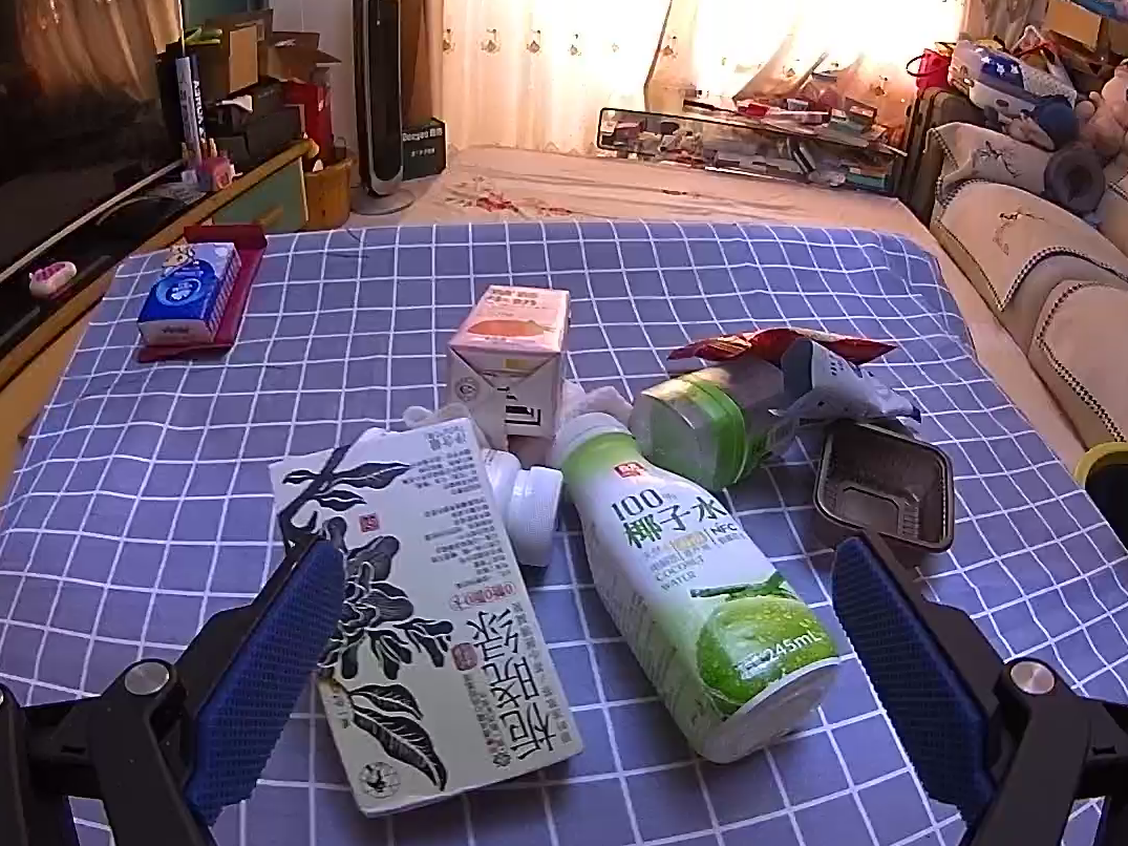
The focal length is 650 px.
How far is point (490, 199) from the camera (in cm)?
197.5
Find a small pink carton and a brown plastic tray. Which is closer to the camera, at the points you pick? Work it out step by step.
Small pink carton: pixel (510, 357), depth ≈ 26.6 cm
Brown plastic tray: pixel (886, 499), depth ≈ 29.6 cm
Compare the depths: 26.6 < 29.6
Answer: small pink carton
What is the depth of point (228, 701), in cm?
6.5
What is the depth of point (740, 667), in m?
0.17
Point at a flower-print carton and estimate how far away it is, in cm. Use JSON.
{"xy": [429, 614], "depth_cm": 18.1}
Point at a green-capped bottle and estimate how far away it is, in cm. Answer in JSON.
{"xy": [707, 420], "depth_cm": 26.9}
